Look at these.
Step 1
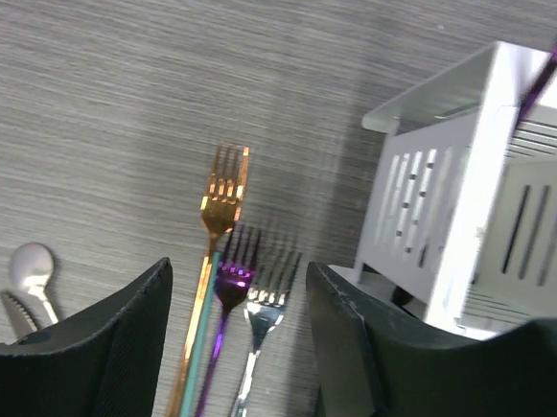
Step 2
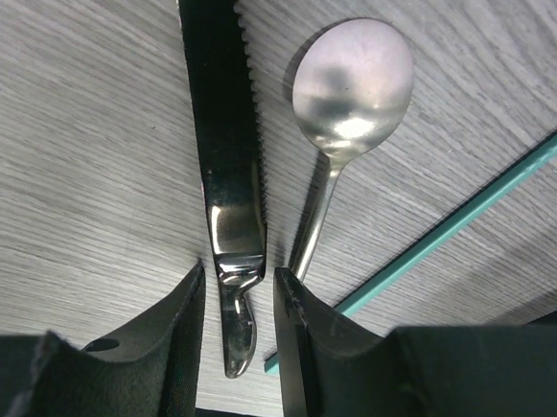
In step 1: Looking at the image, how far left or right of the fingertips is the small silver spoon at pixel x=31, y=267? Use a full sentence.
I need to move sideways to line up with the small silver spoon at pixel x=31, y=267, and the move is 14.0 cm to the left.
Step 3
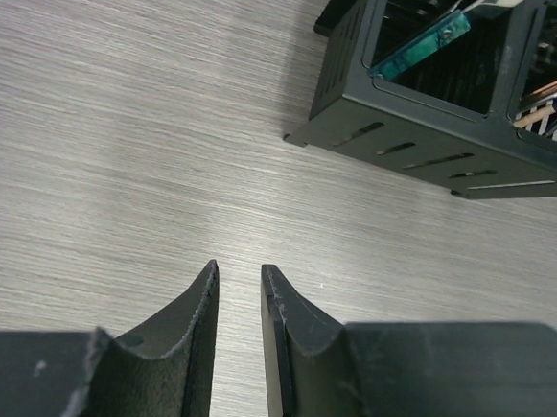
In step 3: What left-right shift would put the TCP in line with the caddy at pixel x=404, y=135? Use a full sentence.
Laterally, the caddy at pixel x=404, y=135 lies away from the gripper tips by 9.7 cm to the right.
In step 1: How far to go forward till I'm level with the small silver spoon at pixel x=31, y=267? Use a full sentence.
Along the tool axis, the small silver spoon at pixel x=31, y=267 sits beyond the tool tip by 5.3 cm.
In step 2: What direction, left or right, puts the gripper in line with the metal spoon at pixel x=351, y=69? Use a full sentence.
To line up with the metal spoon at pixel x=351, y=69, the gripper must shift right.
